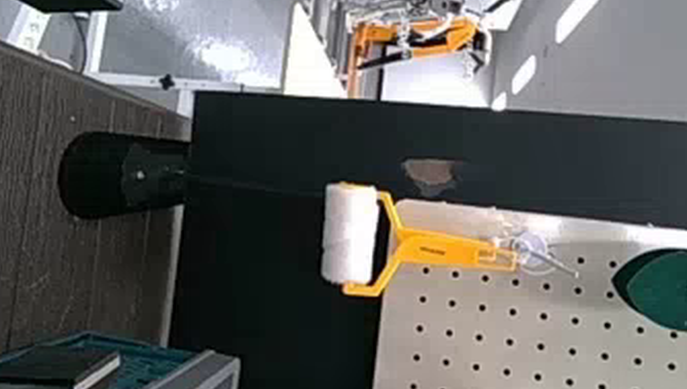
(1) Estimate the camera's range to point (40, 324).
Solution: 14.2 inches.
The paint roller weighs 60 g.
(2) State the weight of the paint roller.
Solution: The paint roller weighs 60 g.
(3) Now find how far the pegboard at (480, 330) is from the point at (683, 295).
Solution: 6.8 inches.
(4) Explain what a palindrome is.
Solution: A palindrome is a word or phrase that reads the same forwards and backwards.
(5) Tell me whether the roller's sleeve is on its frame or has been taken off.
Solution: On its frame
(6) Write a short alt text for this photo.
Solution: A paint roller with a yellow handle hangs by a white board full of small holes, with a black surface behind it.
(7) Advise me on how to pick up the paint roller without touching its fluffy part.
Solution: Grip it by the handle.
